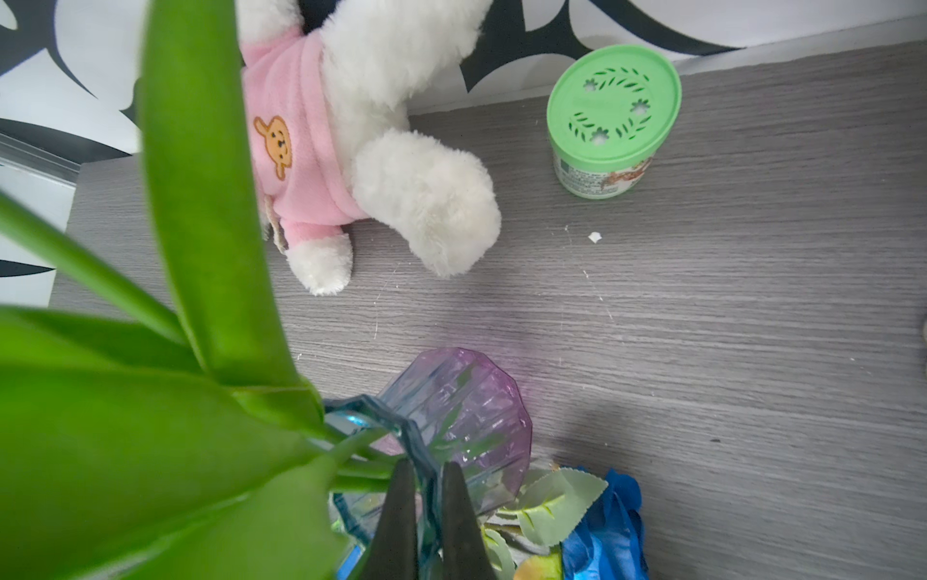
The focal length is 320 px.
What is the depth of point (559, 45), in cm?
23.4
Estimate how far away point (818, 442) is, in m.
0.169
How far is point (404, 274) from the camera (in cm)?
27.4
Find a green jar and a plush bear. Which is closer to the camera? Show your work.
Green jar: pixel (613, 105), depth ~ 18.1 cm
Plush bear: pixel (343, 164), depth ~ 21.8 cm
Compare the depths: 18.1 < 21.8
Answer: green jar
